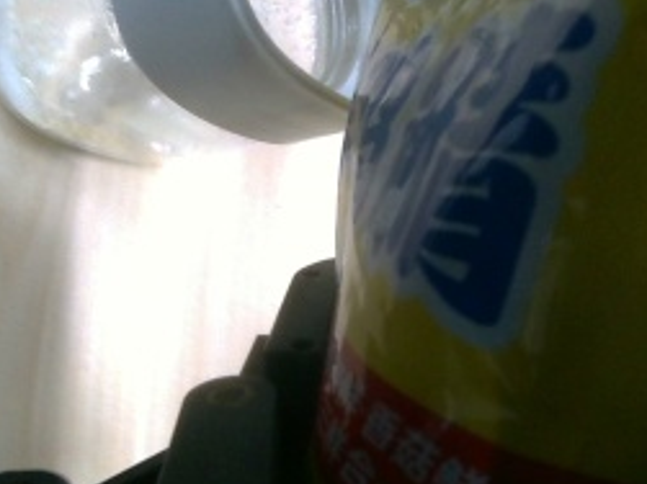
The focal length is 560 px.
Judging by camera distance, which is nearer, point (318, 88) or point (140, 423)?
point (318, 88)

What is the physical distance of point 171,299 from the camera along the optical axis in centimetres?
22.3

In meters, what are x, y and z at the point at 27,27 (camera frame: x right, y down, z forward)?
(-0.089, -0.065, 0.182)

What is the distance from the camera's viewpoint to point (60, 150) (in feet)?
0.624

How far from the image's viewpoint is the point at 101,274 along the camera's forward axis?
0.659 feet

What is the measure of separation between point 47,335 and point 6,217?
39mm

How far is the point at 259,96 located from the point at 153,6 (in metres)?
0.026

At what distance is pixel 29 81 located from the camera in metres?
0.183

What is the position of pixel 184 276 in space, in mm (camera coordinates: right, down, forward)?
(-54, 14, 228)

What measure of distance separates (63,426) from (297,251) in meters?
0.129

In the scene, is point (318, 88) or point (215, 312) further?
point (215, 312)

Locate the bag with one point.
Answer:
(607,214)

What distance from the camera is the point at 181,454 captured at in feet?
0.229

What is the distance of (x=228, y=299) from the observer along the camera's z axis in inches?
9.66

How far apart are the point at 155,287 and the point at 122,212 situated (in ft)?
0.101

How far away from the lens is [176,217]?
8.85 inches

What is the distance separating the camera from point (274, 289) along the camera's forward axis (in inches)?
10.53

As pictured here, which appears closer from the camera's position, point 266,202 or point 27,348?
point 27,348
